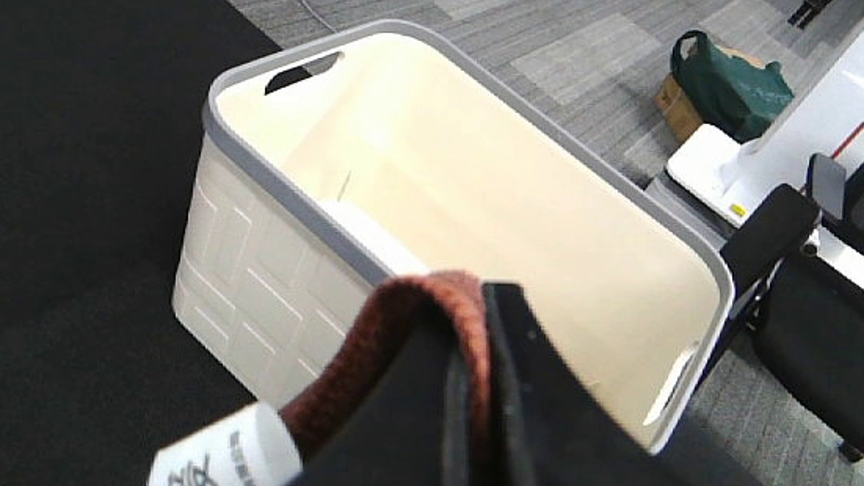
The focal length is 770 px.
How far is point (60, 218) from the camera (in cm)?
62.7
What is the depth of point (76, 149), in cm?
68.5
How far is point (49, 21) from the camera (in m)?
0.794
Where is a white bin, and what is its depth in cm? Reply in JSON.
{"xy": [399, 162], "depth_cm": 73.3}
